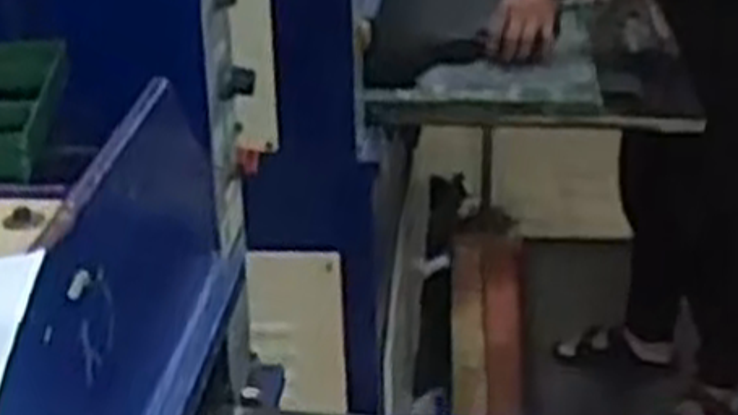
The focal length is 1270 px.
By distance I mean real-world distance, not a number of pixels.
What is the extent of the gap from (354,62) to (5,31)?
2.617 ft

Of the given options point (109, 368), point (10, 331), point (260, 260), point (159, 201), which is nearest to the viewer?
point (10, 331)

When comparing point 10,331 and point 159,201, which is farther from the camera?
point 159,201

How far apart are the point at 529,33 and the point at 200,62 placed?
0.929 metres

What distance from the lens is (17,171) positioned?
0.799m

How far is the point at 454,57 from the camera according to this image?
1.902 m

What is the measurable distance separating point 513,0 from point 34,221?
4.396 ft

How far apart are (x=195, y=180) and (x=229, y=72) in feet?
0.331

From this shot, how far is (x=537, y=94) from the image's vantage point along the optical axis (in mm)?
1859

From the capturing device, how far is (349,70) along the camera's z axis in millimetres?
1810

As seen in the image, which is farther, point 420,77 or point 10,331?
point 420,77

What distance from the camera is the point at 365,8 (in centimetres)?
176.2

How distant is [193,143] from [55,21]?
0.513 ft

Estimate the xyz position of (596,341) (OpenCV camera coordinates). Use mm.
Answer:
(506, 299, 2834)

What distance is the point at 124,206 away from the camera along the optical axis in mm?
875

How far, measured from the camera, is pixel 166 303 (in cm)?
96.0

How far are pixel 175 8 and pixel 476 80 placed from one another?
89.0cm

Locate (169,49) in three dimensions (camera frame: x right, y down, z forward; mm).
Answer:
(-169, -134, 1074)

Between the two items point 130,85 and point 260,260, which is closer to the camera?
point 130,85

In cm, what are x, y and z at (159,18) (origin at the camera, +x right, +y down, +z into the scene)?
(-17.5, -15.8, 106.3)

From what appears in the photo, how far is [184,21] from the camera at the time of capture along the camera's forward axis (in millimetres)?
1064

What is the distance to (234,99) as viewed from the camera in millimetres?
1129

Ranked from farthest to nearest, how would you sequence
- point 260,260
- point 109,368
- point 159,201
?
point 260,260, point 159,201, point 109,368
